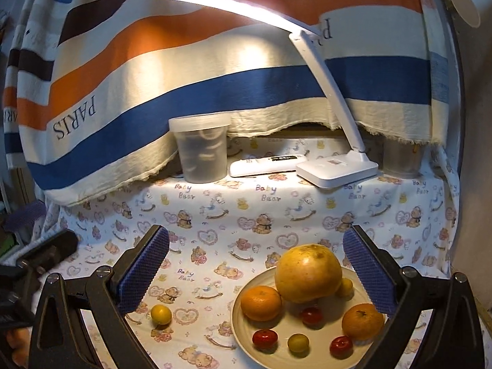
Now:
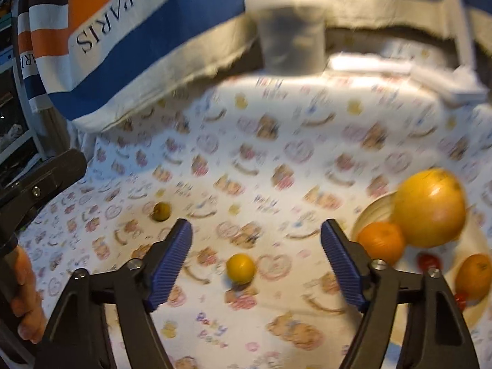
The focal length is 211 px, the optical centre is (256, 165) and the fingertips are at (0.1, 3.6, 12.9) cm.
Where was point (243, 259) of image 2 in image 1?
[162, 307]
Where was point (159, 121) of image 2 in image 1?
[111, 205]
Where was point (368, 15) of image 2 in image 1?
[260, 127]
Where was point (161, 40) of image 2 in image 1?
[112, 147]
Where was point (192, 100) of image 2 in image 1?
[133, 194]
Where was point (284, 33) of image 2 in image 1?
[193, 151]
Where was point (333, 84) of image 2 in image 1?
[226, 188]
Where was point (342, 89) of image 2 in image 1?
[232, 191]
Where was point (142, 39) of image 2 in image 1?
[99, 143]
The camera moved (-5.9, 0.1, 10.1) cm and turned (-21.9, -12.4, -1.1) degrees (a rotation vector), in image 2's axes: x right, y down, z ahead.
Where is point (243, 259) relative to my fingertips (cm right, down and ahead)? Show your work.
Match in image 1: (162, 307)
Lens distortion: too large to triangulate
Estimated depth ≈ 17.9 cm
Right of the camera ≈ -1.2 cm
Down from the camera ≈ 8.5 cm
From the fingertips = (right, down, depth) − fingertips = (-1.2, 8.5, 17.9) − (0.1, 3.6, 12.9) = (-1.3, 4.9, 5.0) cm
Between the fingers? no
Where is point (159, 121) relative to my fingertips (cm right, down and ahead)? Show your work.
Match in image 1: (111, 205)
Lens distortion: too large to triangulate
Estimated depth ≈ 30.7 cm
Right of the camera ≈ -15.4 cm
Down from the camera ≈ -7.1 cm
From the fingertips = (right, down, depth) − fingertips = (-15.4, -7.1, 30.7) − (0.1, 3.6, 12.9) = (-15.5, -10.7, 17.8) cm
Between the fingers? no
